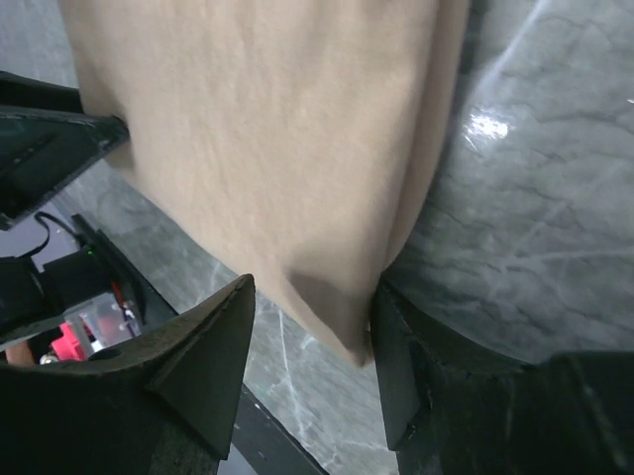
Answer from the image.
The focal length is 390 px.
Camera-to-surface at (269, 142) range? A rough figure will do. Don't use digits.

Fourteen centimetres.

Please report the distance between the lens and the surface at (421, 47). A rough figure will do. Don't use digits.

Nine centimetres.

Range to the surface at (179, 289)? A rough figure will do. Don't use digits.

Thirty-four centimetres.

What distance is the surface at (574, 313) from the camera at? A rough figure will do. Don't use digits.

Ten centimetres.

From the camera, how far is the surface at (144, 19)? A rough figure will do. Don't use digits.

Seventeen centimetres.

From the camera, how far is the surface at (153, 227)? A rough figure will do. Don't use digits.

Thirty-two centimetres.

